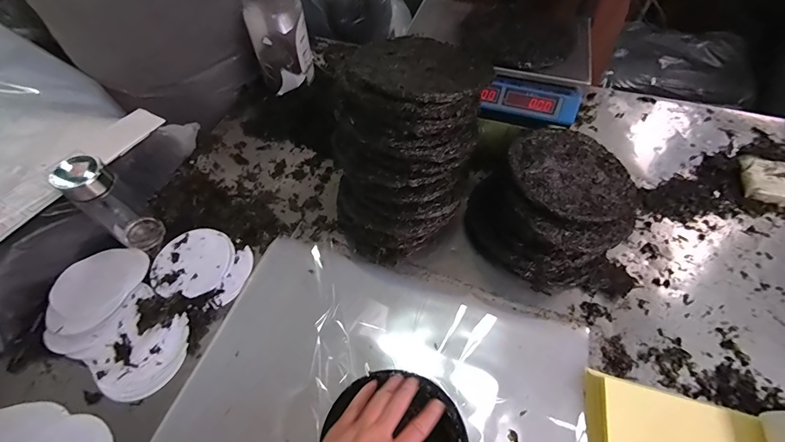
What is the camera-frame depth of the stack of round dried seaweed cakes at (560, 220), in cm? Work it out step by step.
Edge pixels: (602, 145), (504, 268)
Real span across the view ≈ 26.1 cm
Apparent span = sqrt((602 - 504)^2 + (268 - 145)^2) = 157 px
Focal length ≈ 360 px
Distance = focal length * real span / apparent span = 360 * 26.1 / 157 = 59.8 cm
